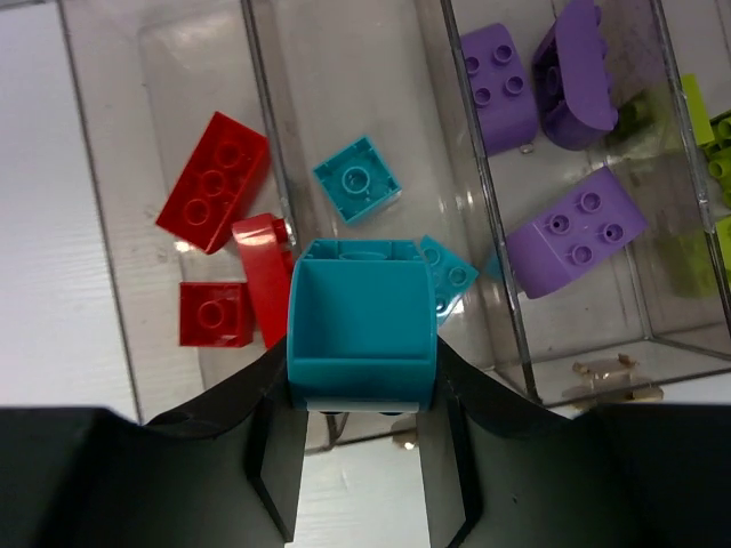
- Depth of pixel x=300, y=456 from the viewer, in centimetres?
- 12.0 cm.
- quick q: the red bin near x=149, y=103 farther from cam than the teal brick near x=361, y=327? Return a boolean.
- True
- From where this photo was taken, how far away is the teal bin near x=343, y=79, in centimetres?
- 23.8 cm.
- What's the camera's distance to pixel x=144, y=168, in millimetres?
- 245 mm.
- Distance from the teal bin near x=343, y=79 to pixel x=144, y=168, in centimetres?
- 11.8 cm.
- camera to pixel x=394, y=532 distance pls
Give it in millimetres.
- 234 mm.
